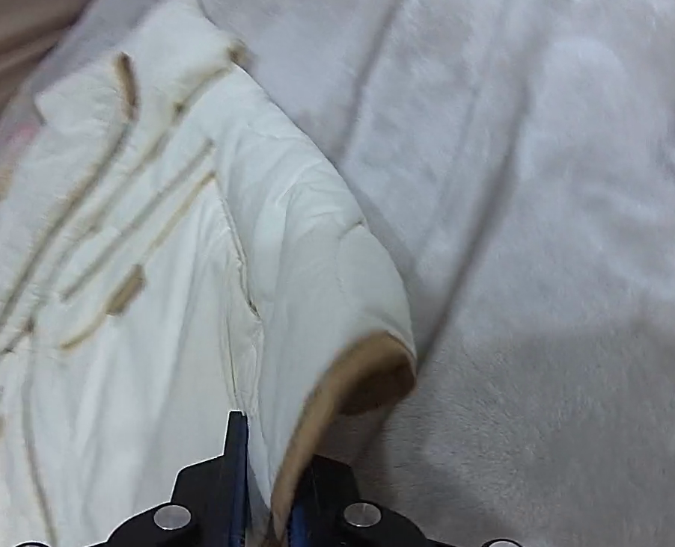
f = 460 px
(1) the spot at pixel (450, 89) further than 32 cm from cam
Reply YES or NO.
Solution: NO
(2) Guess how far the spot at pixel (77, 322) is from the lens.
Solution: Roughly 25.4 cm
(3) I'd like the distance from the camera to the spot at pixel (457, 454).
Solution: Roughly 13.9 cm
